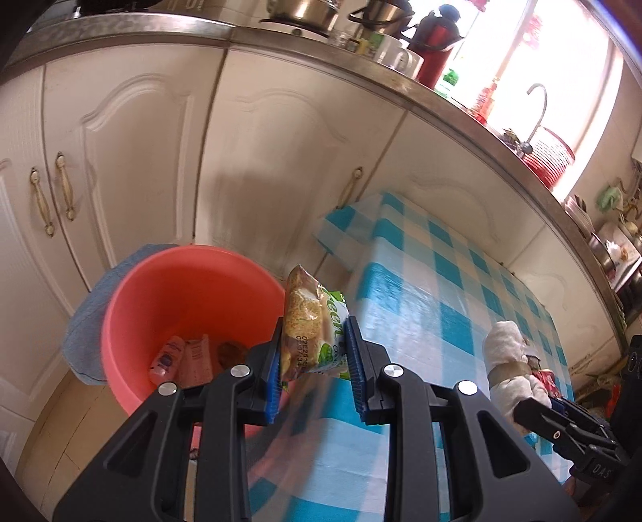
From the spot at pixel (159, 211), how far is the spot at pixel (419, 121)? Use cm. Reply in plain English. The real-world distance between the spot at pixel (159, 211) and the spot at pixel (419, 121) is approximately 62 cm.
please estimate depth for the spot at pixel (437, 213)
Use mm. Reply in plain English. From where the picture was taken, the spot at pixel (437, 213) is about 467 mm away.
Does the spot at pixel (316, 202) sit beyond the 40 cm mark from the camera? yes
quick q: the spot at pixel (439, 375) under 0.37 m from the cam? yes
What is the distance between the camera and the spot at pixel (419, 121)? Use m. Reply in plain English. In this image, the depth of the spot at pixel (419, 121) is roughly 0.37 m.
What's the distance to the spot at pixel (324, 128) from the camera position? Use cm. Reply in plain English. From where the picture was taken, the spot at pixel (324, 128) is about 44 cm away.
